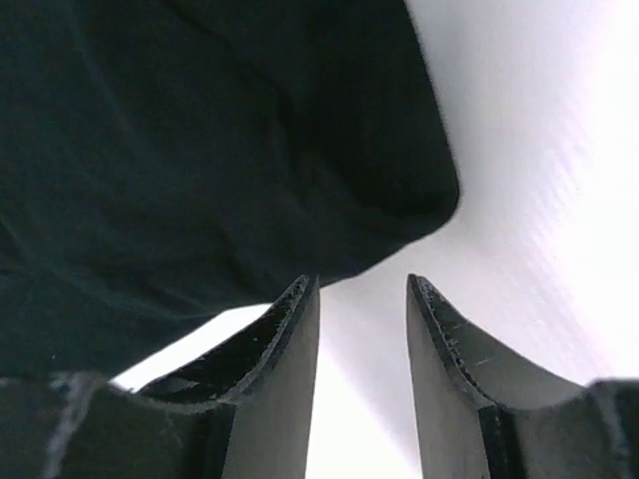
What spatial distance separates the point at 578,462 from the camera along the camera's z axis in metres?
0.036

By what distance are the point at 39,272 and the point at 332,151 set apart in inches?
8.60

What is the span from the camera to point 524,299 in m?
0.185

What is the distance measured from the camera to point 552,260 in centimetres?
17.1

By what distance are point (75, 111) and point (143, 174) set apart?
0.137 feet

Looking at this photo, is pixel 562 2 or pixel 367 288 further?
pixel 367 288

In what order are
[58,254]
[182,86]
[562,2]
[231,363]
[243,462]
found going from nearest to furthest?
[243,462] < [231,363] < [562,2] < [182,86] < [58,254]

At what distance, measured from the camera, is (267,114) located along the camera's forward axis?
0.630 feet

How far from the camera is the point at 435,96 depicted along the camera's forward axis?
0.166m

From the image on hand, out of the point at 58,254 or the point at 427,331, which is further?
the point at 58,254

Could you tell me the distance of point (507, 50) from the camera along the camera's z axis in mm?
150

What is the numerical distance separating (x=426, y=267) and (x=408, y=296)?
80 mm

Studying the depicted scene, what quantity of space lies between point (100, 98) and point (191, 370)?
0.604 ft

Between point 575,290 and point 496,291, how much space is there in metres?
0.031

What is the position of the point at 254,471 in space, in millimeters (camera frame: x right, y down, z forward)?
(-8, 28, 65)

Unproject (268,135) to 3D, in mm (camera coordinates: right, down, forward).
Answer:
(-19, -39, 194)

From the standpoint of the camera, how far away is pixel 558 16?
0.141 metres

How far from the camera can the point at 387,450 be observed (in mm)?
274

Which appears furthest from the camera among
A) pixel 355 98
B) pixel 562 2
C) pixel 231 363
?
pixel 355 98

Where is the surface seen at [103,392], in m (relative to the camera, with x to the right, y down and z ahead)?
(-0.015, 0.010, 0.037)

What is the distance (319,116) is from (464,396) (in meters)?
0.134

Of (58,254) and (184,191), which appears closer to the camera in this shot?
(184,191)

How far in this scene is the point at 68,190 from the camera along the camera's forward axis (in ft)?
0.881
